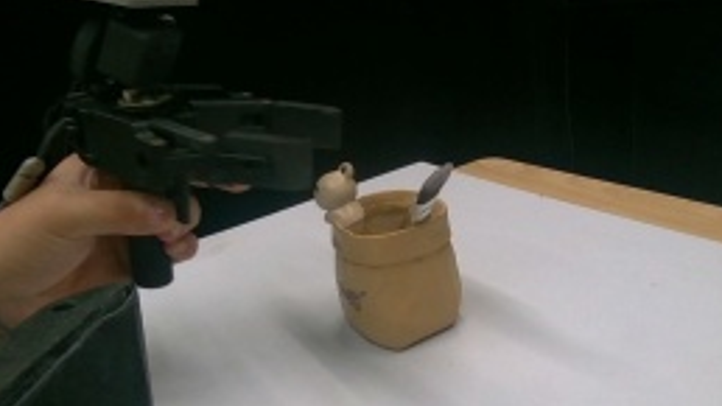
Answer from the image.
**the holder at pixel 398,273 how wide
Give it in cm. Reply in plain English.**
Best guess: 7.3 cm.

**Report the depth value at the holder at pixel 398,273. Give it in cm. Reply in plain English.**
Somewhere near 35.0 cm.

